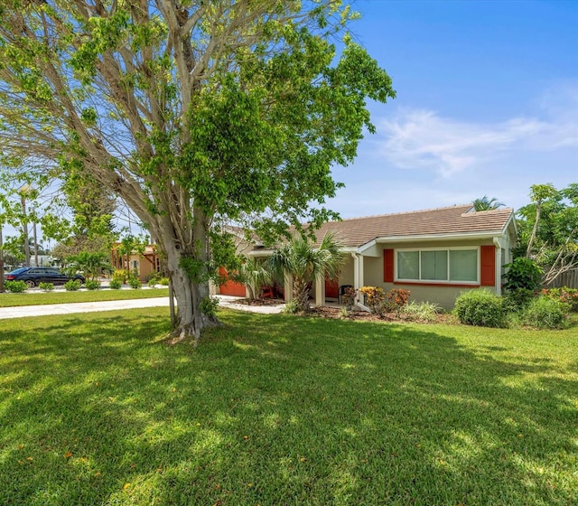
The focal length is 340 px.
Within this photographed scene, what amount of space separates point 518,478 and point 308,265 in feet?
28.9

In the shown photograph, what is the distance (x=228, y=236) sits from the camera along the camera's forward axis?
937 centimetres

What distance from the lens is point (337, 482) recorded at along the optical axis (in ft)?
9.43

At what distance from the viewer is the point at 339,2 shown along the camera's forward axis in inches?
285

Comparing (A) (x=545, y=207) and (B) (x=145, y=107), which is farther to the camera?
(A) (x=545, y=207)

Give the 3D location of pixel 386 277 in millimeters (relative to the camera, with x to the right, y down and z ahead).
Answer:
(3947, 1010, 13672)

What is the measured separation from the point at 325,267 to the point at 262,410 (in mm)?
7585

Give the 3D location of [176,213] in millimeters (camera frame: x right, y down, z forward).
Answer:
(-2602, -909, 7781)

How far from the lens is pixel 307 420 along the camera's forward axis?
396cm

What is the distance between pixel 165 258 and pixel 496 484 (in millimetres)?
7456

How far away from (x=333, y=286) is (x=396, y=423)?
12.3 meters

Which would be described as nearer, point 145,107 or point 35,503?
point 35,503

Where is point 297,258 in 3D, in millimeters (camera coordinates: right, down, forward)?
(294, 201, 11508)

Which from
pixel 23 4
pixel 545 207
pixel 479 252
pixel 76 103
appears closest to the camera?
pixel 23 4

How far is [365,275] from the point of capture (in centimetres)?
1438

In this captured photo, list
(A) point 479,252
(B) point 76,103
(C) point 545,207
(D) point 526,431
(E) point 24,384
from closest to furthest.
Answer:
(D) point 526,431, (E) point 24,384, (B) point 76,103, (A) point 479,252, (C) point 545,207

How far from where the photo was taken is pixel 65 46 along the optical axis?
270 inches

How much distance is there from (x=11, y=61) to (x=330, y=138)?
6237mm

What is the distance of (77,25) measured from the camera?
7715mm

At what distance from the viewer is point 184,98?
6996 millimetres

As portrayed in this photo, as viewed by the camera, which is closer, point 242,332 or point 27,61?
point 27,61

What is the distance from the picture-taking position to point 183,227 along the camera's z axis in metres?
7.93

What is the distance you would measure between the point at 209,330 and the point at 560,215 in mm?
16444
